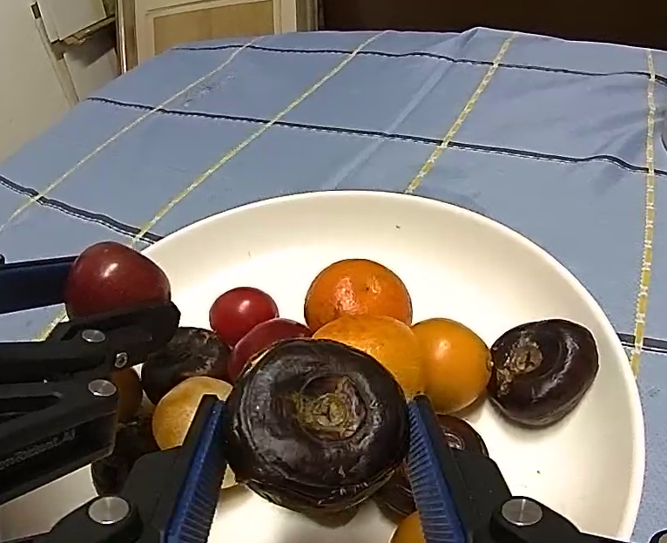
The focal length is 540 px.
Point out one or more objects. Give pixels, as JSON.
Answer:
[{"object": "dark brown water chestnut", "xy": [315, 426]}]

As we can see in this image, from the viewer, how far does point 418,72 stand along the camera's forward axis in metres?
0.492

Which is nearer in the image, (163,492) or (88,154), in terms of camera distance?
(163,492)

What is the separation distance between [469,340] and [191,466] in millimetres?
128

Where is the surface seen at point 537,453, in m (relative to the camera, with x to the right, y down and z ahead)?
(0.079, 0.070, 0.188)

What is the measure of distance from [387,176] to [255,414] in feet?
0.909

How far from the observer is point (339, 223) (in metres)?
0.283

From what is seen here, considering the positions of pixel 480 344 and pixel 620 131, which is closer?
pixel 480 344

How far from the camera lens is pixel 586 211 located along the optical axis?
305mm

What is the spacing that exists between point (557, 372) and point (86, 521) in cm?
16.7

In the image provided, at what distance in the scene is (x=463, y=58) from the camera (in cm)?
50.6

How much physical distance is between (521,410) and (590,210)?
171 millimetres

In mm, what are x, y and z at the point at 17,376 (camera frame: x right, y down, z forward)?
(-79, 26, 116)

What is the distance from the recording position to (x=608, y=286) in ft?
0.845

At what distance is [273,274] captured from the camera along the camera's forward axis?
0.279 m

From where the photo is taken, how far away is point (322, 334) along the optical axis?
0.555 ft

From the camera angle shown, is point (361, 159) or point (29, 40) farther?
point (29, 40)

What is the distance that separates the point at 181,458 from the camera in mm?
91
